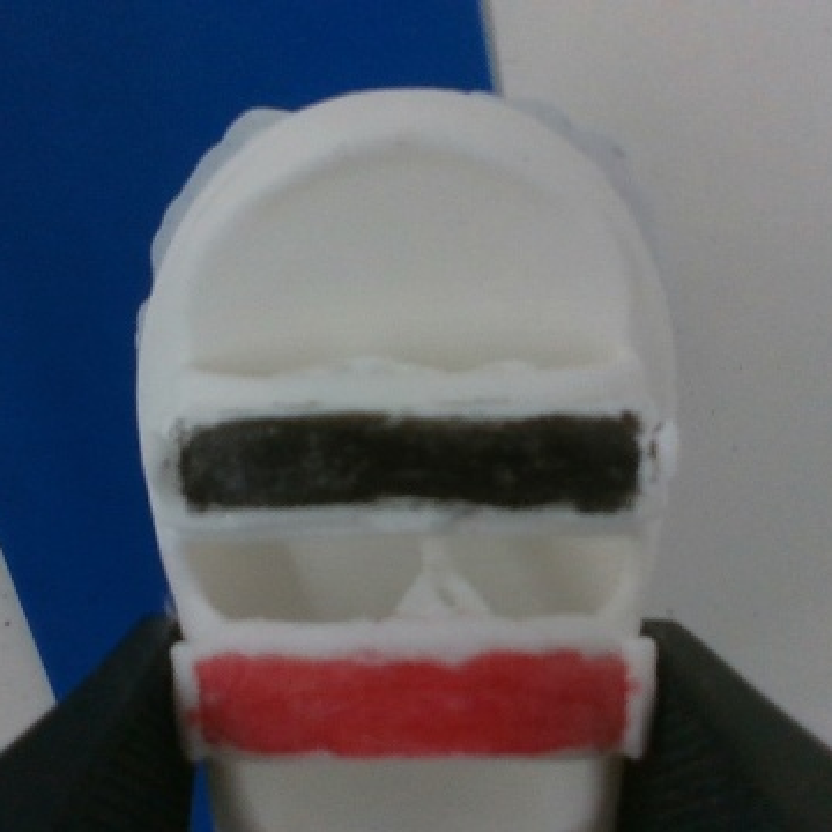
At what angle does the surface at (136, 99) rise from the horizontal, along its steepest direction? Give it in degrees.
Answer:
2 degrees
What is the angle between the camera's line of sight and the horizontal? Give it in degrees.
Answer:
74 degrees
